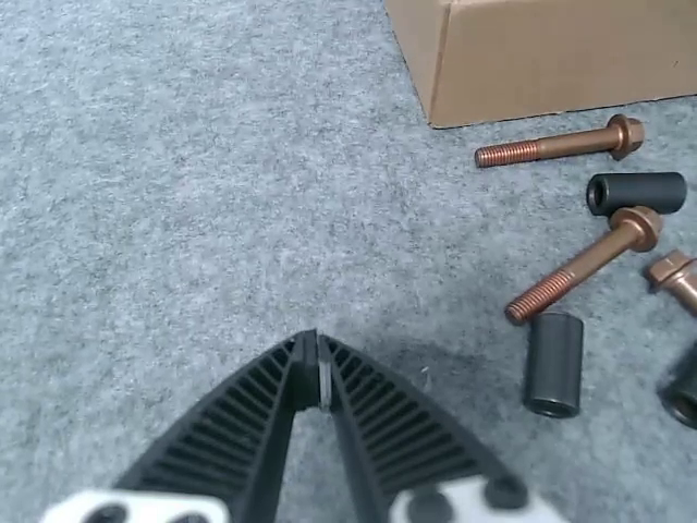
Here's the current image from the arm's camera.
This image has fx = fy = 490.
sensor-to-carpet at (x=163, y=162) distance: 24.0 centimetres
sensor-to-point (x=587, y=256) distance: 19.8 centimetres
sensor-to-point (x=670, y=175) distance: 20.8 centimetres
